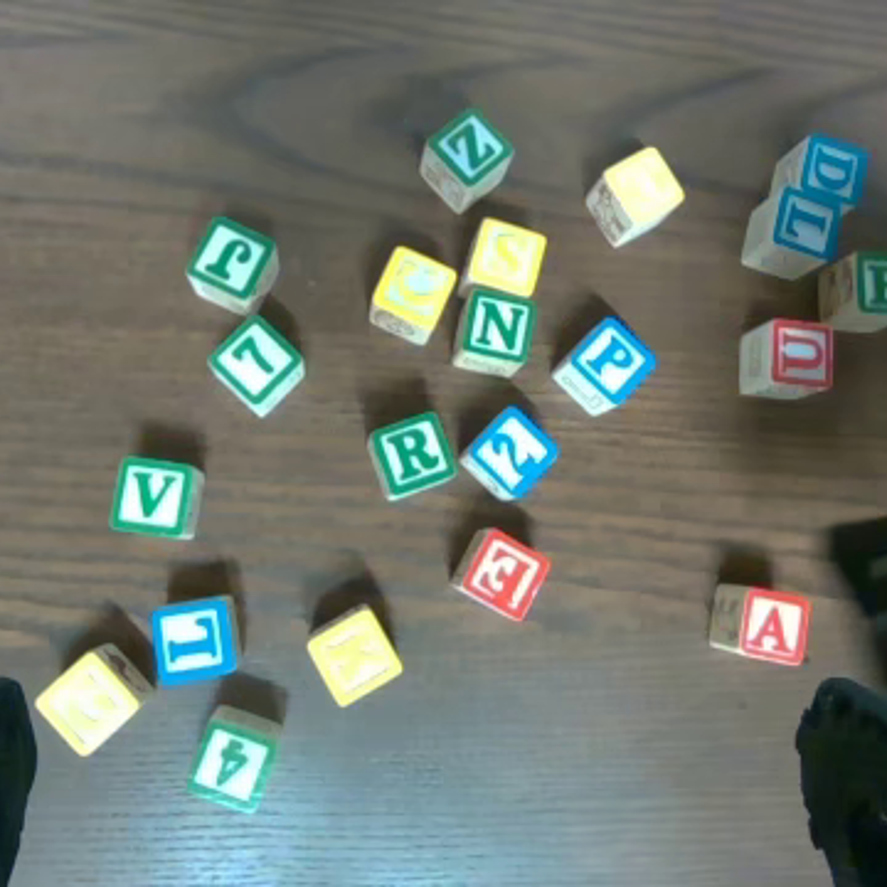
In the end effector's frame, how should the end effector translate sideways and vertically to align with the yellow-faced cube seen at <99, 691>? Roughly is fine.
left by 12 cm and down by 16 cm

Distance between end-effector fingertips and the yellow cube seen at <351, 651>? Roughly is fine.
approximately 24 cm

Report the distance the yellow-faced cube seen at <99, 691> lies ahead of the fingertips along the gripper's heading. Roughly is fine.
approximately 17 cm

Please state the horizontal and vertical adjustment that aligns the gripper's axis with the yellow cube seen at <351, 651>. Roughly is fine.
left by 2 cm and down by 15 cm

